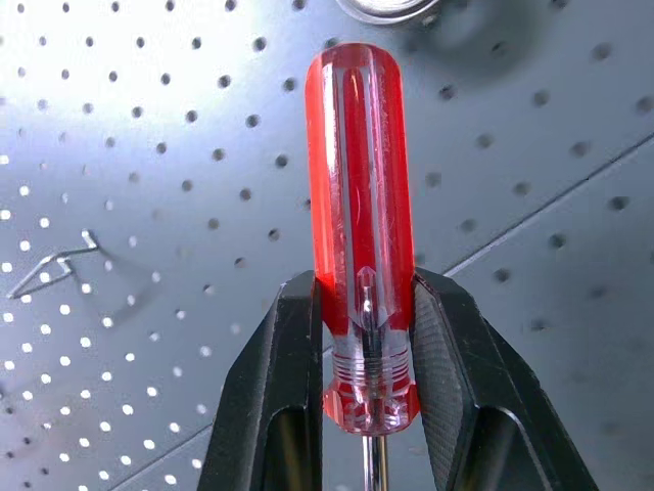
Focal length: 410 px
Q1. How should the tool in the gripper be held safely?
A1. Firmly by its handle, tip pointing away.

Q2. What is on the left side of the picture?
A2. It is a bent metal wire hook on the perforated panel.

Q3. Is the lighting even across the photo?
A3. No, the upper left is much brighter than the right side.

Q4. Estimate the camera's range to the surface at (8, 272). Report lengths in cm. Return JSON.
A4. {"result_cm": 25.0}

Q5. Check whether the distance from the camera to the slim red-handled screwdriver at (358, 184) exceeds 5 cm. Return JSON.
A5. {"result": true}

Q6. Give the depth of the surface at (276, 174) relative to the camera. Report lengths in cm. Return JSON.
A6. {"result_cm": 20.2}

